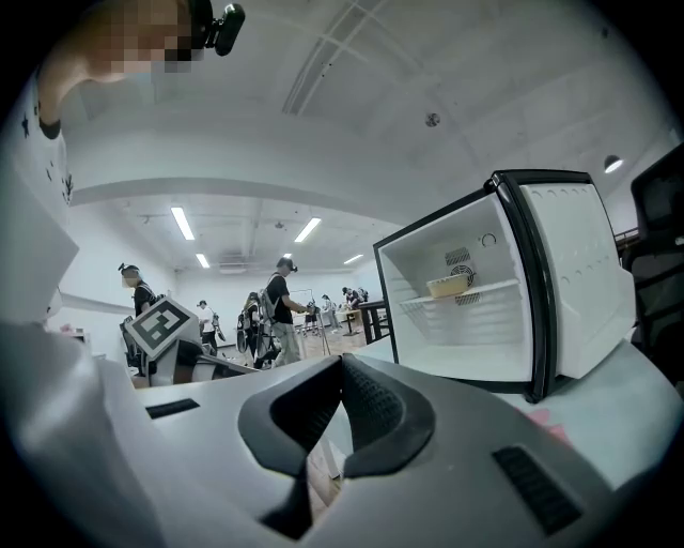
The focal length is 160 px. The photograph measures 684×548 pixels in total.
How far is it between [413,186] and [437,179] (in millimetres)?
1061

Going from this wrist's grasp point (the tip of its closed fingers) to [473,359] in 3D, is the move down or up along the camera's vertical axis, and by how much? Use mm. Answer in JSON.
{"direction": "down", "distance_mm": 195}

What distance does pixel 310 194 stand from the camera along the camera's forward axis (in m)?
1.49

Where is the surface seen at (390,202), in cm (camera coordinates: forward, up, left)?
(213.1, 101.3, -68.7)

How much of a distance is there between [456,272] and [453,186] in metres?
3.82

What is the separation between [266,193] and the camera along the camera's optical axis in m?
1.31

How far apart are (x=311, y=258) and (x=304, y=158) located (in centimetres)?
379.2

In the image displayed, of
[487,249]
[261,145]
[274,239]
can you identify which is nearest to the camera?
[487,249]

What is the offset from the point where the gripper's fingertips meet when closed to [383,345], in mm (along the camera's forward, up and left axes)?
(801, -373, -252)

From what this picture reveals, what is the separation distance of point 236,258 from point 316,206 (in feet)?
13.64

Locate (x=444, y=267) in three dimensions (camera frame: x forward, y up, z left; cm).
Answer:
(53.1, 2.6, -37.1)

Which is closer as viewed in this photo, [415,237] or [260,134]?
[415,237]

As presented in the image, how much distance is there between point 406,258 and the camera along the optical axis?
58.9 centimetres

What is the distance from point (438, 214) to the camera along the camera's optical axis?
1.176 feet

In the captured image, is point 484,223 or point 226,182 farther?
point 226,182

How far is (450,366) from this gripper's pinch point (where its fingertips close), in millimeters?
461

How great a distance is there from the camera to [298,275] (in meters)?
5.10

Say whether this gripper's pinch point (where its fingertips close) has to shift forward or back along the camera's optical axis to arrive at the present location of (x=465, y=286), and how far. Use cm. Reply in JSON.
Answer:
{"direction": "forward", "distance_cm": 24.2}

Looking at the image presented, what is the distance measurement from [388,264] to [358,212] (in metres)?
1.61

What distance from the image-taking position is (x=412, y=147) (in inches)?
87.58

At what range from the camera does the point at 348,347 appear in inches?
136.66

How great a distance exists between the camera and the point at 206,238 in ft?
10.42

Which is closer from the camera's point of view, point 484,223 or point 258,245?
point 484,223

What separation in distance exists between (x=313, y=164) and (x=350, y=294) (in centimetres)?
389.5

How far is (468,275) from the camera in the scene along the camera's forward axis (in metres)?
0.46

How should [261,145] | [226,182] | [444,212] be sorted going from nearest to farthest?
1. [444,212]
2. [226,182]
3. [261,145]

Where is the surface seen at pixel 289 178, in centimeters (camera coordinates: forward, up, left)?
(134.4, 90.0, 49.8)
